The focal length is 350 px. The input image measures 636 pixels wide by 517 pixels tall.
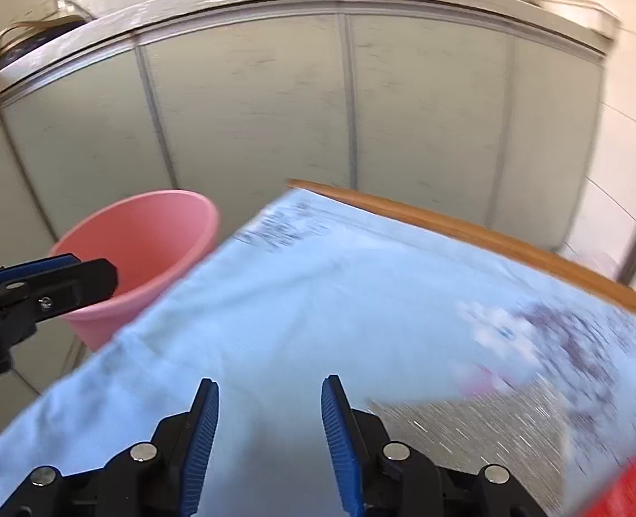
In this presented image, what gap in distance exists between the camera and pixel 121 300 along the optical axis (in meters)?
0.258

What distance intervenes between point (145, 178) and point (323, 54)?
0.464 meters

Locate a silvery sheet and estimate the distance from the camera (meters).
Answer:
[486,431], 0.176 meters

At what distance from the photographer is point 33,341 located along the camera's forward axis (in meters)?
0.583

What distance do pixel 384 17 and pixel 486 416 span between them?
68.3cm

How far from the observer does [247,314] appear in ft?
0.845

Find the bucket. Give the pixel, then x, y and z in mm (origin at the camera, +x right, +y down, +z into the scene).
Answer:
[144,259], at (-250, -4, 458)

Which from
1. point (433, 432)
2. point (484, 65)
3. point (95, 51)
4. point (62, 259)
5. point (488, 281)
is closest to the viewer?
point (62, 259)

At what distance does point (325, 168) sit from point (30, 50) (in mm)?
814

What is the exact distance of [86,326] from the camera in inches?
10.40

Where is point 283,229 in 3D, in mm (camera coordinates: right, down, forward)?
(-34, -29, 342)

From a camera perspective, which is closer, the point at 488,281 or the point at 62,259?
the point at 62,259

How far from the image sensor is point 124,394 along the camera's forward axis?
0.196 metres

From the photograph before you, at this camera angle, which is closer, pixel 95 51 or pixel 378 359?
pixel 378 359

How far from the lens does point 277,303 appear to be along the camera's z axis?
0.267m

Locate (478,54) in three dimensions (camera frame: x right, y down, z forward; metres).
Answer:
(0.368, -0.455, 0.608)

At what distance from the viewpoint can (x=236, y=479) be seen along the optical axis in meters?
0.158

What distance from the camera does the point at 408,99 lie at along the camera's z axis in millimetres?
670

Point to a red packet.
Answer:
(626, 494)

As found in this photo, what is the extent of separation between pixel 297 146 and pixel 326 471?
2.138ft
